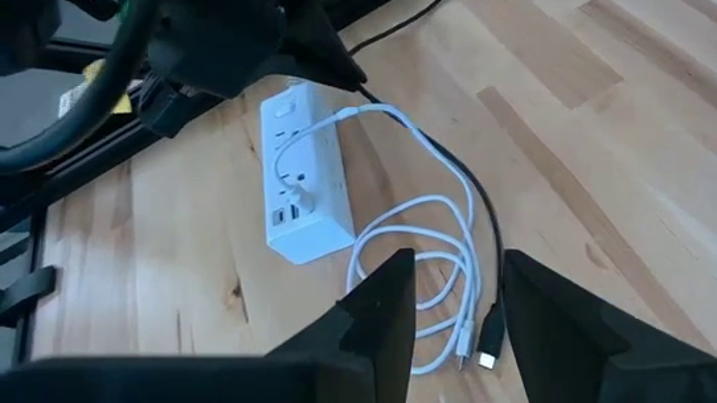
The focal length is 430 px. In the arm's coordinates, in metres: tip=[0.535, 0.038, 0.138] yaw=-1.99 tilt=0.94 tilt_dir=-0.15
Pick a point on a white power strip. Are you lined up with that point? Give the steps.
White power strip: pixel (303, 176)
Where the gripper would land if lowered vertically: (536, 358)
Offset right in the picture: about -0.135 m
Offset up in the picture: about 0.118 m
Picture right, in the arm's axes = (cos(yaw), sin(yaw)) = (cos(-1.99), sin(-1.99)) = (-0.407, -0.913)
Picture up, in the arm's axes = (-sin(yaw), cos(yaw)) = (0.913, -0.407)
Move = offset right * picture right + offset up * picture up = -0.135 * (-0.407, -0.913) + 0.118 * (0.913, -0.407) = (0.163, 0.075) m
New position = tip + move = (0.535, 0.038) + (0.163, 0.075) = (0.698, 0.113) m
Distance to move = sqrt(0.163^2 + 0.075^2) = 0.179 m
Lined up (within 0.02 m)? 0.179 >= 0.02, so no
